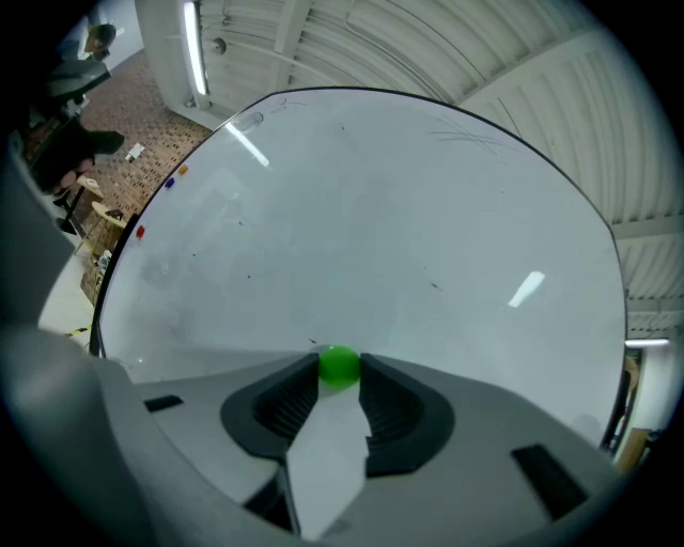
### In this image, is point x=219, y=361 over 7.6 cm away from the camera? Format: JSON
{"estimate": true}

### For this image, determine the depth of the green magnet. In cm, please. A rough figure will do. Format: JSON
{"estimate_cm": 10}

